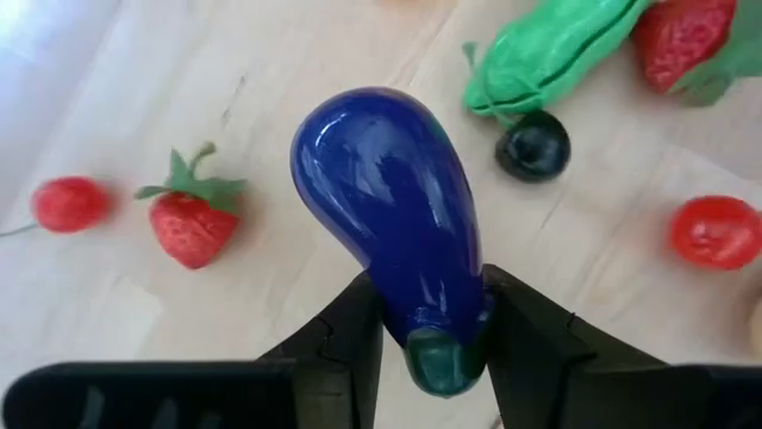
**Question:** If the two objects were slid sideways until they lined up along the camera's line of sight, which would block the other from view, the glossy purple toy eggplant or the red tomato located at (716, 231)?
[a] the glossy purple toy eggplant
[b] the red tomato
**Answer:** a

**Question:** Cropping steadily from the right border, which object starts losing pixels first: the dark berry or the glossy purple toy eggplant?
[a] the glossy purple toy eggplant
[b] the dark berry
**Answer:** b

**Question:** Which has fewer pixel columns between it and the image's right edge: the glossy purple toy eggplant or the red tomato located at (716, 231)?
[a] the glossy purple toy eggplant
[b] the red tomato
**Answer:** b

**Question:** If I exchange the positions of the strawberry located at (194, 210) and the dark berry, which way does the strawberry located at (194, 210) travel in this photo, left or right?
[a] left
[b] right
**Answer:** b

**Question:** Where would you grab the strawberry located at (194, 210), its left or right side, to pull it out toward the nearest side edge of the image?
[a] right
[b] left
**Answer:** b

